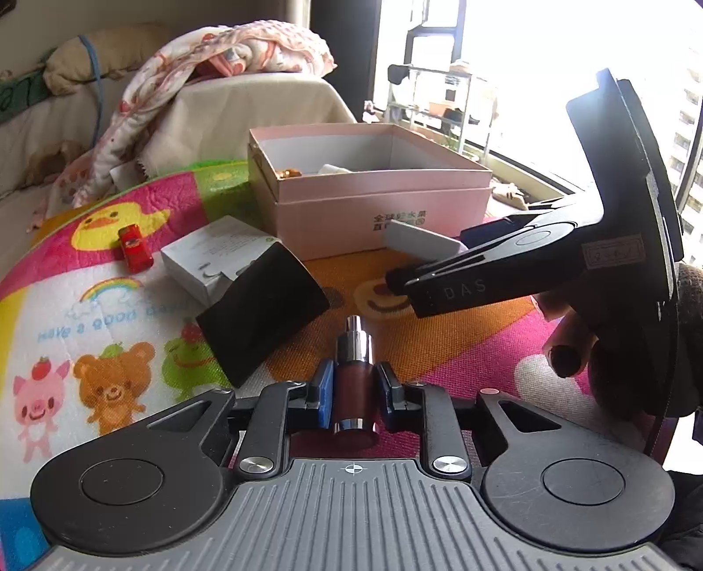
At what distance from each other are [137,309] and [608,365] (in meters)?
0.29

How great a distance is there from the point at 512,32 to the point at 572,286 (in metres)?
2.77

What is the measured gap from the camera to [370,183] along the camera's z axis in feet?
0.77

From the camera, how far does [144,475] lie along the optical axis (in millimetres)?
49

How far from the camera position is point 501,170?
2.08m

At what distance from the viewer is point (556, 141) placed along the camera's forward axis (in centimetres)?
186.2

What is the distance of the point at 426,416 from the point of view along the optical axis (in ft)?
0.26

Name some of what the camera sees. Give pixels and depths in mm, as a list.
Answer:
- small red bottle (353,389): 122 mm
- bright animal mat (110,316): 184 mm

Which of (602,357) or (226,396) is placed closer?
(226,396)

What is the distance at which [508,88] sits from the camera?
6.489 feet

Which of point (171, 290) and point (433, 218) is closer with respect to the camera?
point (171, 290)

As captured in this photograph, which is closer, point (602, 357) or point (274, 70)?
point (602, 357)

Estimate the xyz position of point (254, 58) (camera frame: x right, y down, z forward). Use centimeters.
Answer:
(-16.2, -38.5, 43.0)

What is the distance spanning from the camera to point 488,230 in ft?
0.80

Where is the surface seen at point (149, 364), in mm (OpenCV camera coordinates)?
(-118, 44, 162)

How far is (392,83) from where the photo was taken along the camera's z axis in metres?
2.37

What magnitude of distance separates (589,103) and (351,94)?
1118mm

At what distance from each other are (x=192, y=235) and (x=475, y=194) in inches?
9.73
